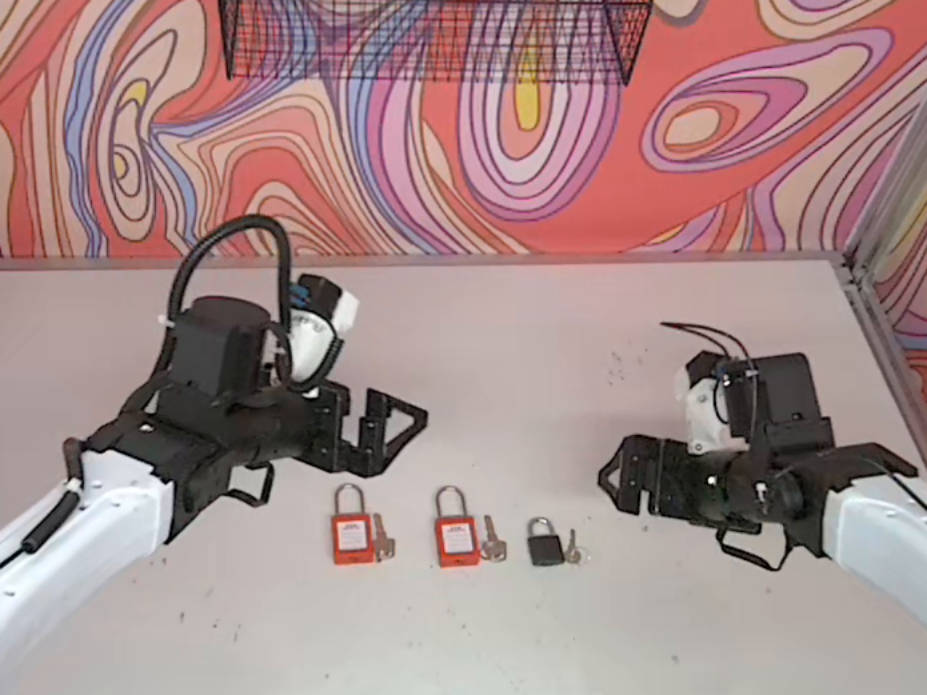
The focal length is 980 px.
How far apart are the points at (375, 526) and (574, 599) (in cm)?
20.7
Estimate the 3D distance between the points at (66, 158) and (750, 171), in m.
0.826
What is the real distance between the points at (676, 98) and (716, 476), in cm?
52.7
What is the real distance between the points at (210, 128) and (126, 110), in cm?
9.7
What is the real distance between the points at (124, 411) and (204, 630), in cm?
33.0
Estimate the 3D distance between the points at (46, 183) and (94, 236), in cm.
9.3
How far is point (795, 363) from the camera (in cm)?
72.0
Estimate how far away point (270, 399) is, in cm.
74.0
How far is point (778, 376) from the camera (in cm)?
71.6
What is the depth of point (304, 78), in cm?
109.9
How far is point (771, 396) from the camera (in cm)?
71.3
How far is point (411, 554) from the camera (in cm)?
97.2
